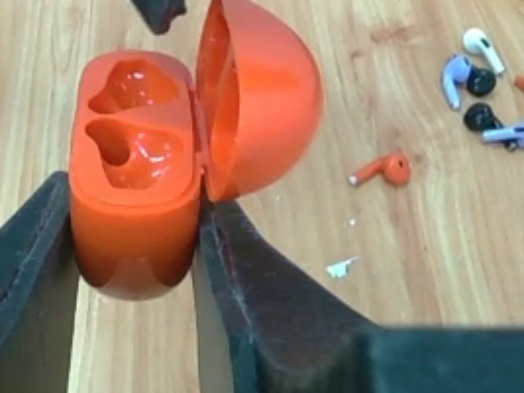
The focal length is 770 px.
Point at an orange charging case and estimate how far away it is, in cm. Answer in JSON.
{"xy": [157, 132], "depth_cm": 12.3}
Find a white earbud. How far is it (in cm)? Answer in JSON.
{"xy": [475, 40], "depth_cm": 46.0}
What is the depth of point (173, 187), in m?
0.11
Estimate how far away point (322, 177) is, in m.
0.41
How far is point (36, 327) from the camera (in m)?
0.10
